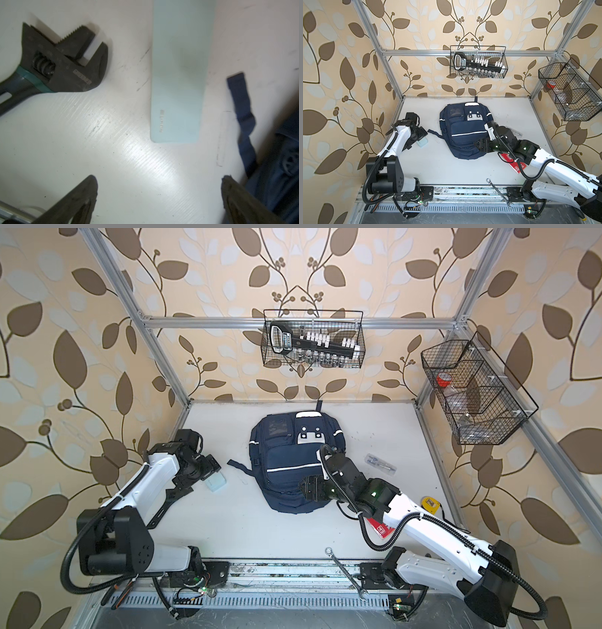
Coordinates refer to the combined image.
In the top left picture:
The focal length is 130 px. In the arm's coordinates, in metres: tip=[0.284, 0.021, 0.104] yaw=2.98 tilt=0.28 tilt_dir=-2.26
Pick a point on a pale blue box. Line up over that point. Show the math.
Pale blue box: pixel (179, 77)
Going straight down, the gripper lands at: (150, 141)
Error right in the picture ≈ 0.035 m
Error up in the picture ≈ 0.076 m
Picture right, in the arm's axes = (cos(yaw), sin(yaw)) = (cos(2.98), sin(2.98)) = (-0.987, 0.161)
Picture up, in the arm's axes = (-sin(yaw), cos(yaw)) = (-0.161, -0.987)
Move = error right × picture right + error up × picture up = 0.035 × (-0.987, 0.161) + 0.076 × (-0.161, -0.987) = (-0.047, -0.069) m
Goal = tip + move = (0.284, 0.021) + (-0.047, -0.069) = (0.237, -0.048) m
Length of the move = √((-0.047)² + (-0.069)²) = 0.083 m
Already lined up (within 0.02 m)? 0.083 ≥ 0.02, so no
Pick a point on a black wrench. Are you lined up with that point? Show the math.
Black wrench: pixel (58, 64)
Going straight down, the gripper lands at: (150, 141)
Error right in the picture ≈ -0.101 m
Error up in the picture ≈ 0.089 m
Picture right, in the arm's axes = (cos(yaw), sin(yaw)) = (cos(2.98), sin(2.98)) = (-0.987, 0.161)
Picture up, in the arm's axes = (-sin(yaw), cos(yaw)) = (-0.161, -0.987)
Move = error right × picture right + error up × picture up = -0.101 × (-0.987, 0.161) + 0.089 × (-0.161, -0.987) = (0.085, -0.104) m
Goal = tip + move = (0.284, 0.021) + (0.085, -0.104) = (0.369, -0.083) m
Length of the move = √(0.085² + (-0.104)²) = 0.134 m
Lined up (within 0.02 m)? 0.134 ≥ 0.02, so no
